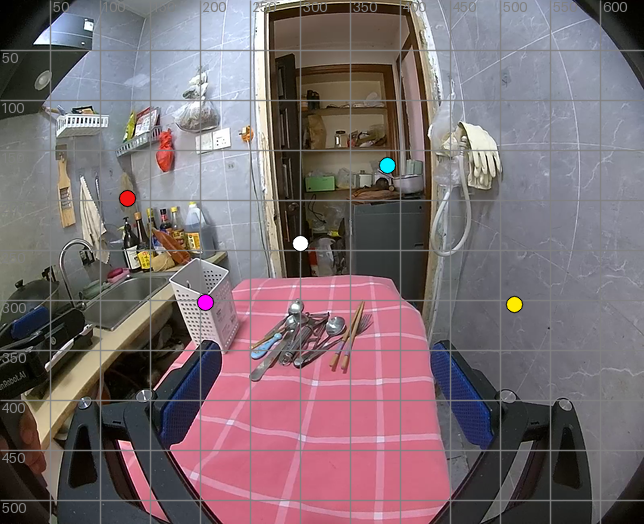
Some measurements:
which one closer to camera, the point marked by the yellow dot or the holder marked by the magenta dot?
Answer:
The holder marked by the magenta dot.
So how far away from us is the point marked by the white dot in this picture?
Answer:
1.859 meters.
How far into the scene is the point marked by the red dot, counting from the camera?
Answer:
0.918 meters.
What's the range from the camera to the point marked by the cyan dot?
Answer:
1.941 meters.
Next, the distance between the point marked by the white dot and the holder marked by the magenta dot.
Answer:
1.482 meters.
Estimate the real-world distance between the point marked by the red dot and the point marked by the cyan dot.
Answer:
1.914 meters.
